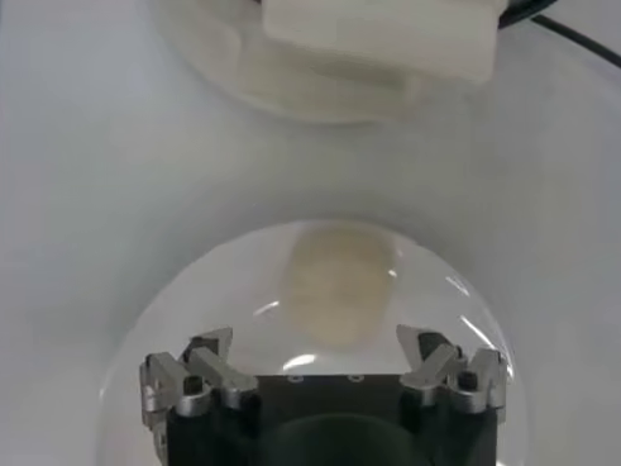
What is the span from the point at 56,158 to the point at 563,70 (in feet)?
1.408

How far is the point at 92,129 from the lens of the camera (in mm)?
303

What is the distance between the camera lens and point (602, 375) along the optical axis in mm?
362

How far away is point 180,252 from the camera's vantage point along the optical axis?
0.307 m

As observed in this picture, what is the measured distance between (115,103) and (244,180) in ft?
0.366

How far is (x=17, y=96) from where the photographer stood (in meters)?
0.295

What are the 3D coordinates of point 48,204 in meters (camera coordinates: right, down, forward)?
(-0.190, -0.021, 0.294)

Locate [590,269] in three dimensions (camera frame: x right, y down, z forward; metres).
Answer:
(0.243, 0.032, 0.368)

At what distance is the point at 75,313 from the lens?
29.1 centimetres

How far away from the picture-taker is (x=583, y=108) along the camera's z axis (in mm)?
380

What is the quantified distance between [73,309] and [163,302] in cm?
7.0

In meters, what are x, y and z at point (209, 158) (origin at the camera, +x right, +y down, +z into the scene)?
(-0.078, -0.056, 0.317)

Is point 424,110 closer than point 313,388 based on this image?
No

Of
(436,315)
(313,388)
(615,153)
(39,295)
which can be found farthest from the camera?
(615,153)

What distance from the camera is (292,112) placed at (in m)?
0.327

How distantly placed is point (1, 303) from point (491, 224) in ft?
1.248

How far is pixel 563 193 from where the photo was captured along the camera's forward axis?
369 mm

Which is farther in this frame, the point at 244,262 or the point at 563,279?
the point at 563,279

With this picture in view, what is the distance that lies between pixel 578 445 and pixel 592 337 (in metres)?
0.091

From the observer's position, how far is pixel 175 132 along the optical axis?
1.029ft

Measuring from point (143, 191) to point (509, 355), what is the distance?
0.316 metres

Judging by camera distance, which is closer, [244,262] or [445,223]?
[244,262]

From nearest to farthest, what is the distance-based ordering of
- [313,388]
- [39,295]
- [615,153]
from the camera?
[313,388], [39,295], [615,153]
